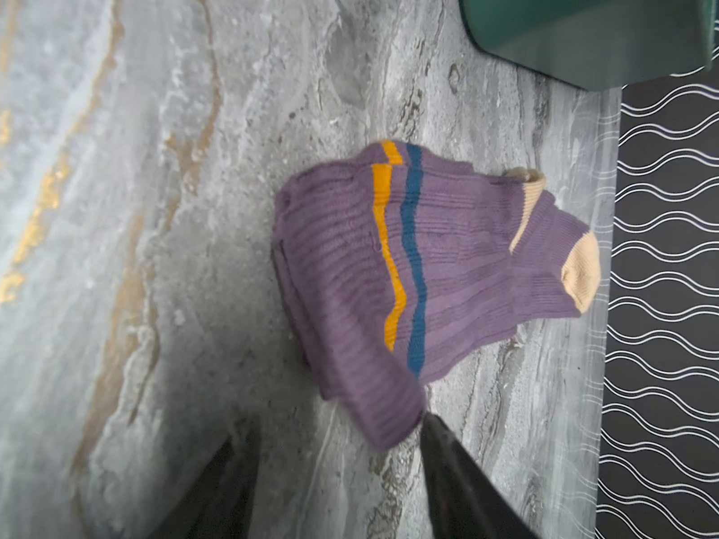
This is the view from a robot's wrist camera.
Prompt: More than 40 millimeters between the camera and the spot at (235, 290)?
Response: Yep

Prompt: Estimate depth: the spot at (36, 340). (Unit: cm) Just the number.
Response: 6.1

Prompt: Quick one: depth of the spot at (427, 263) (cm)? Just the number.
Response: 13.9

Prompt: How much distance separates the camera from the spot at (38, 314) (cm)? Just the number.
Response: 6.0

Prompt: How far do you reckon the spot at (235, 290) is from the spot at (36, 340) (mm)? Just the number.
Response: 43

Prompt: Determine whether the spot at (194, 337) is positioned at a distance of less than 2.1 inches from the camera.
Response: Nope

